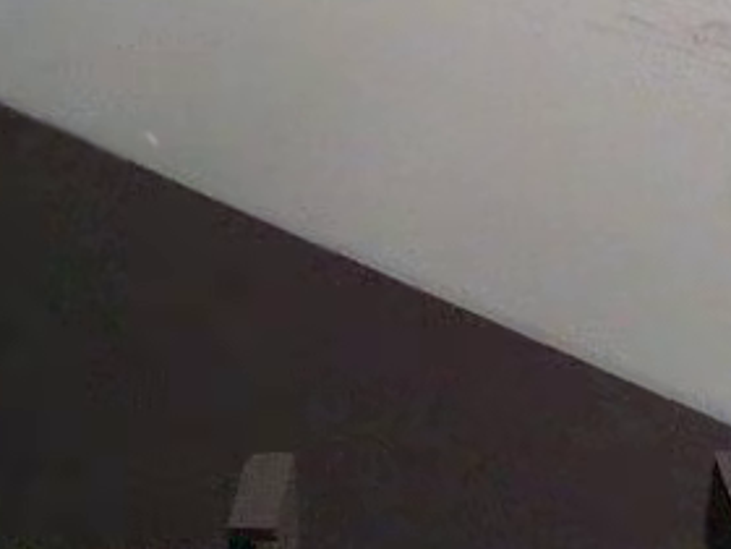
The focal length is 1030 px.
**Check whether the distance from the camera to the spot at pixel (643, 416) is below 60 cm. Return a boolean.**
True

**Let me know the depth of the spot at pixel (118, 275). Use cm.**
41.7 cm

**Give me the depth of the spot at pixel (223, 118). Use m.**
0.474 m

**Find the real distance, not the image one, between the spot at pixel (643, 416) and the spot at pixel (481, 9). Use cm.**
18.1 cm

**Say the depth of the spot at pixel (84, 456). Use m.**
0.338 m

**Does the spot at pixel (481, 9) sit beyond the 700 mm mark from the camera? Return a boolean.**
False

